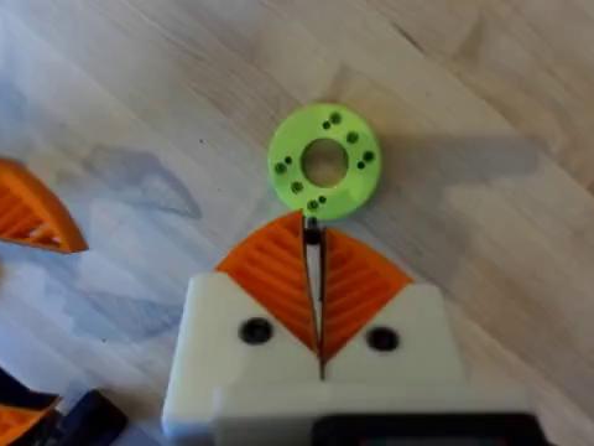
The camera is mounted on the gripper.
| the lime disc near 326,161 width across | 8.7 cm |
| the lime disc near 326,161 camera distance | 36.4 cm |
